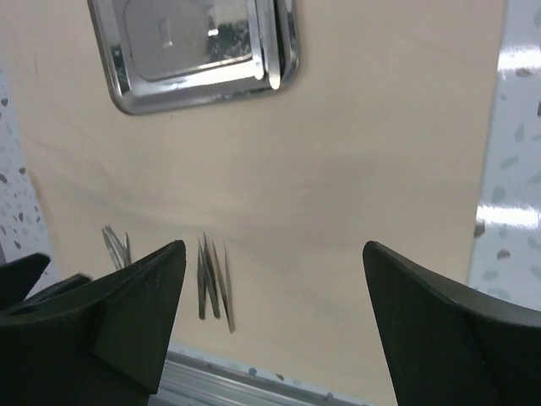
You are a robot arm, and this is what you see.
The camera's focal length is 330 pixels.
What margin of depth does pixel (x=252, y=393) have over pixel (x=423, y=234)?
A) 159 millimetres B) 81 millimetres C) 315 millimetres
-> A)
For pixel (x=449, y=160) and pixel (x=194, y=36), whose distance to the camera is larger?
A) pixel (x=449, y=160) B) pixel (x=194, y=36)
-> B)
Say the depth of pixel (x=445, y=70).
A) 152 millimetres B) 277 millimetres C) 506 millimetres D) 922 millimetres
-> B)
So how far away from us is pixel (x=453, y=257) in this picture?
A) 320 millimetres B) 156 millimetres
-> A)
